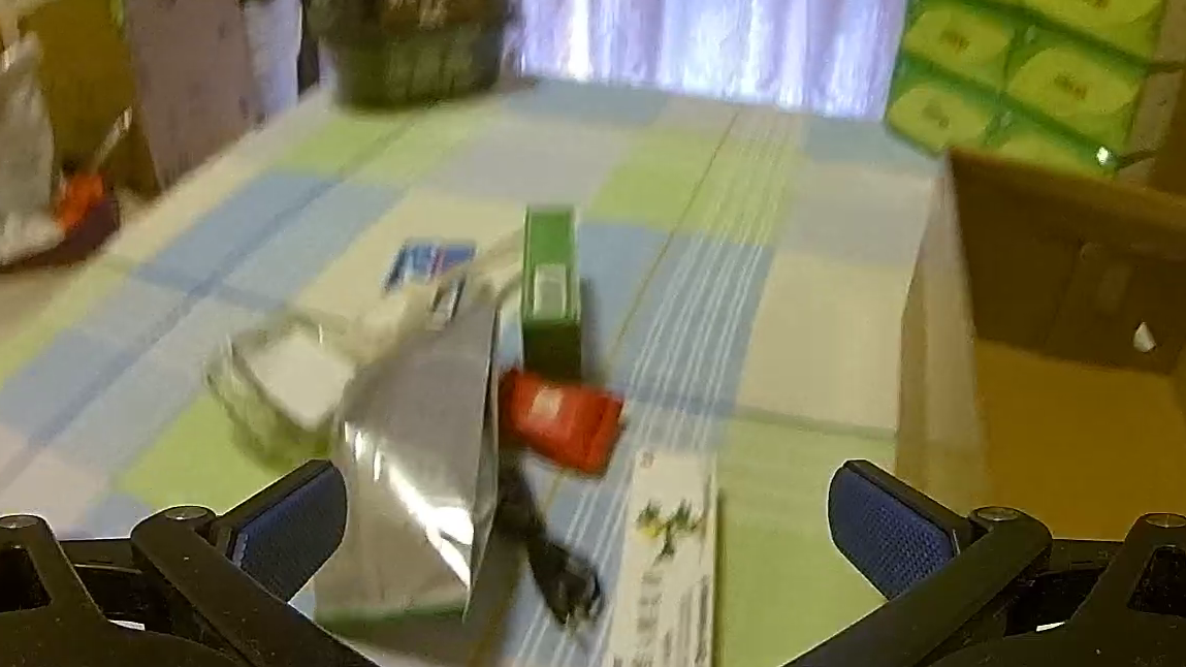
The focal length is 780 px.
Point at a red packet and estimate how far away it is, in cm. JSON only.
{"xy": [567, 421], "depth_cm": 38.5}
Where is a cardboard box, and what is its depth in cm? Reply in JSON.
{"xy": [1111, 99], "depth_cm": 49.7}
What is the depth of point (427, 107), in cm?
75.6
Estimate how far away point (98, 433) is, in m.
0.382
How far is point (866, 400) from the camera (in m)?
0.422
